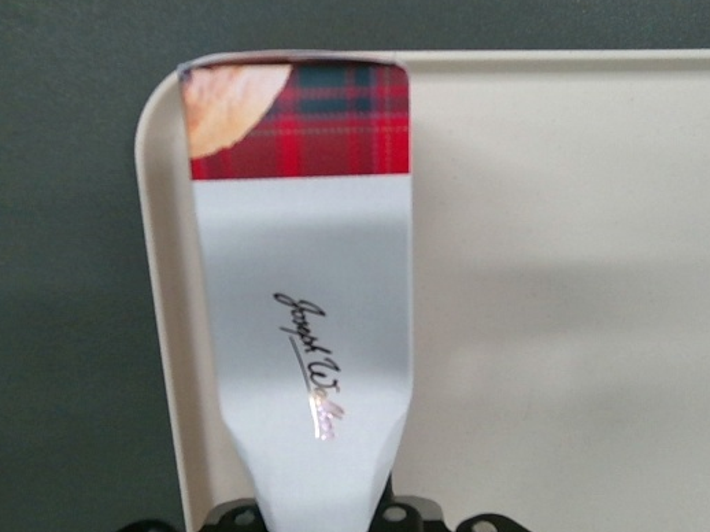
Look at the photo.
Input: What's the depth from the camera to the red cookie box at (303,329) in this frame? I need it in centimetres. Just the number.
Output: 11.1
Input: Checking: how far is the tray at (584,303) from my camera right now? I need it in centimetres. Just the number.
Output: 22.2
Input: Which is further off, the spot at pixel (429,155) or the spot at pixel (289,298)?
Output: spot at pixel (429,155)
